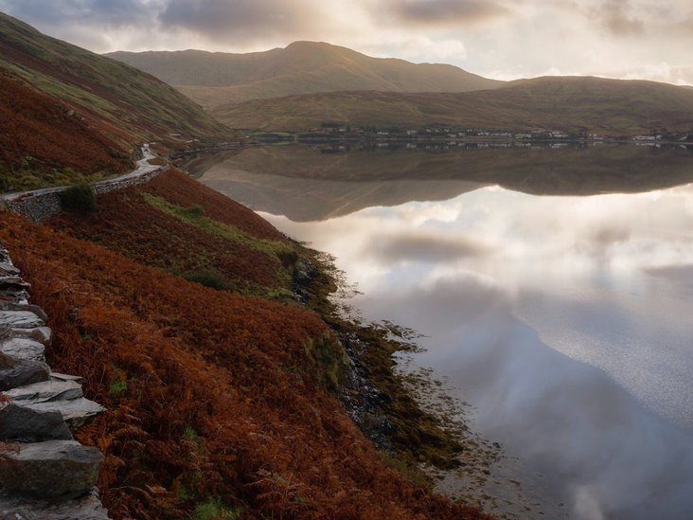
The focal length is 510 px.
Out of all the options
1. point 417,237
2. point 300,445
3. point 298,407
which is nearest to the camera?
point 300,445

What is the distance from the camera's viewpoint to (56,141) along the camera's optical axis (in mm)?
44136

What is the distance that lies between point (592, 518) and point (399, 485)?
23.3 feet

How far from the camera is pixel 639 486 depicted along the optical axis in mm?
20120

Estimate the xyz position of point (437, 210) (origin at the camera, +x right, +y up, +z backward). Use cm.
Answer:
(1170, 662, -7079)

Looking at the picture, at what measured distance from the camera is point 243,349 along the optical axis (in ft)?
61.7

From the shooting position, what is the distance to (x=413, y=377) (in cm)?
2712

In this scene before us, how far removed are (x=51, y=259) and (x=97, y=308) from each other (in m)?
6.58

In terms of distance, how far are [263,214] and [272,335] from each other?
4696 centimetres

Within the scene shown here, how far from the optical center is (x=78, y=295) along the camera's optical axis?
13.2 meters

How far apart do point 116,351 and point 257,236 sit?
111ft

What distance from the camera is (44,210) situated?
90.0 ft

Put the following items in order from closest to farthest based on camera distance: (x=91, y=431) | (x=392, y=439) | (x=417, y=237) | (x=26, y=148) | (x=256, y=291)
1. (x=91, y=431)
2. (x=392, y=439)
3. (x=256, y=291)
4. (x=26, y=148)
5. (x=417, y=237)

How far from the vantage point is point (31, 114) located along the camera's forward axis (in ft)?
156

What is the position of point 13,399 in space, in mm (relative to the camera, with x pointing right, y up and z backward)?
(-4690, -1977, -6572)

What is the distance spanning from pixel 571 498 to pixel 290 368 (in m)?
10.6

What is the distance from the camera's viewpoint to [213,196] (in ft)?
167

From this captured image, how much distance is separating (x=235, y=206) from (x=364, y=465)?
38.7 metres

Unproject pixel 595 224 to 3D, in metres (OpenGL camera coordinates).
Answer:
(27.69, 4.05, -63.17)

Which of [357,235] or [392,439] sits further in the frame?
[357,235]

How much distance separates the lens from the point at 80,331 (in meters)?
10.9

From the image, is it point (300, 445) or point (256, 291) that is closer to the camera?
point (300, 445)
